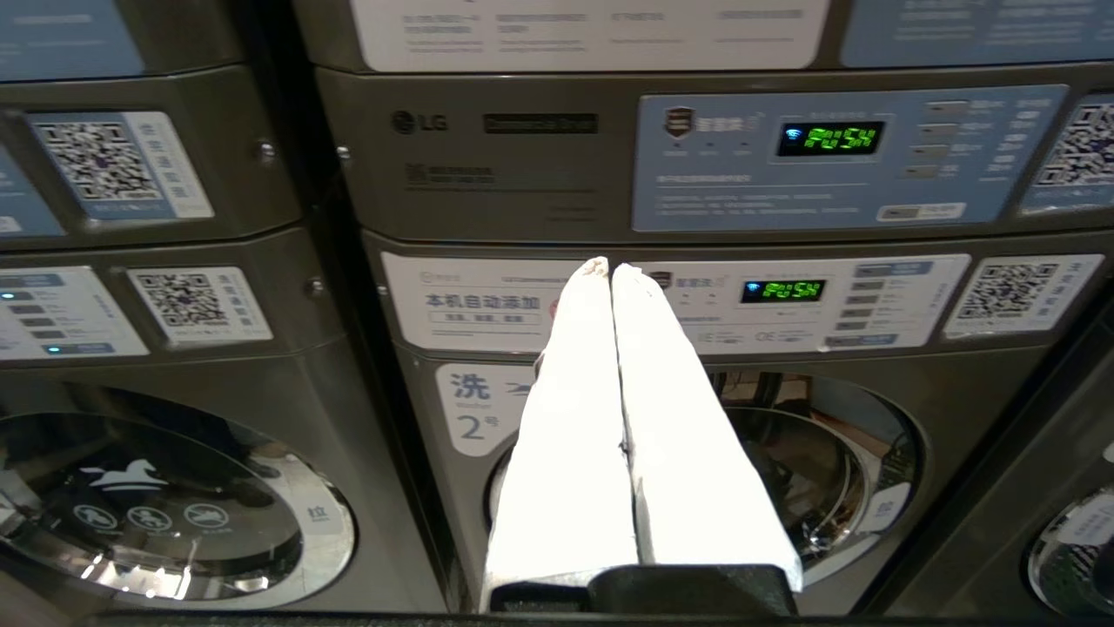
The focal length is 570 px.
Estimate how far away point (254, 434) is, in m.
0.645
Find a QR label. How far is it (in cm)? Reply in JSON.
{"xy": [198, 299], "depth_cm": 50.7}
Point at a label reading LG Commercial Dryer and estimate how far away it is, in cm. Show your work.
Position in the image: (423, 36)
Opposite edges: (359, 36), (820, 36)
Size in pixels = 820 - 359 = 461 px
Actual size ≈ 28.7 cm
Distance = focal length × actual size / size in pixels = 570 × 28.7 / 461 = 35.5 cm
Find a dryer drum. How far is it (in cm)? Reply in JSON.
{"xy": [160, 502], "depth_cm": 73.6}
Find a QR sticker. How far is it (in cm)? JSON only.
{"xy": [1081, 162], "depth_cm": 41.3}
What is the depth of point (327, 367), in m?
0.584
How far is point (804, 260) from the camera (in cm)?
46.1
